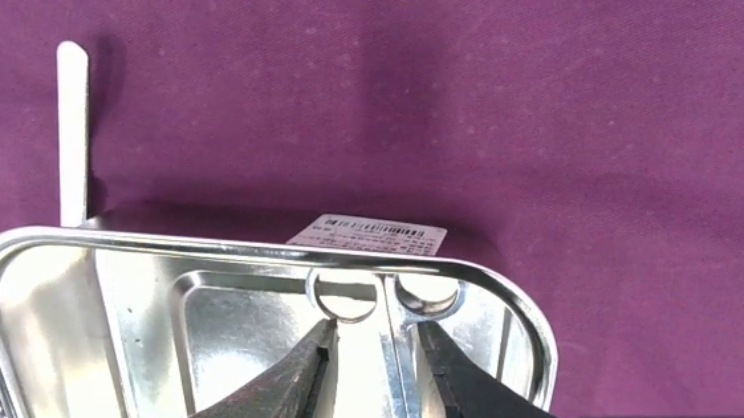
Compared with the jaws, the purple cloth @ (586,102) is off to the right.
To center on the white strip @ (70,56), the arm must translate left.
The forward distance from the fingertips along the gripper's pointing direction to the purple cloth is 0.044 metres.
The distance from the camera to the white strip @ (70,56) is 0.145 metres.
